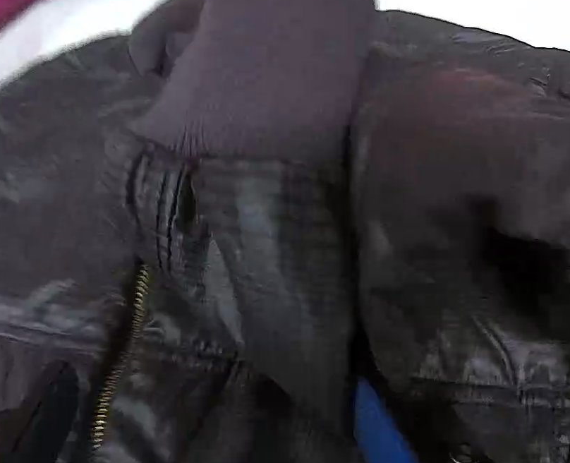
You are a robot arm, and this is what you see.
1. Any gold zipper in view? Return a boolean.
True
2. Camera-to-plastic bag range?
I can't spot any plastic bag.
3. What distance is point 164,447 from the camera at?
About 12.8 centimetres.
